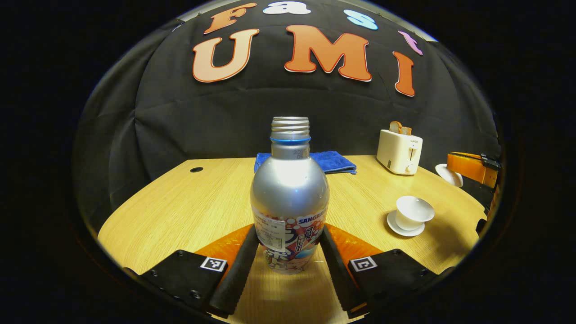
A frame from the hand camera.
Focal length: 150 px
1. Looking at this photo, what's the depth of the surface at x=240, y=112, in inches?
19.6 in
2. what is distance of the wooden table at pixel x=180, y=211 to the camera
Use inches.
9.3 in
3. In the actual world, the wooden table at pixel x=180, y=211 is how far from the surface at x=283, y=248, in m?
0.270 m
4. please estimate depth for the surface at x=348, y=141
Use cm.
59.2 cm
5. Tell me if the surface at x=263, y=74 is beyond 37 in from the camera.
no
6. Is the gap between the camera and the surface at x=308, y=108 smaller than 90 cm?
yes
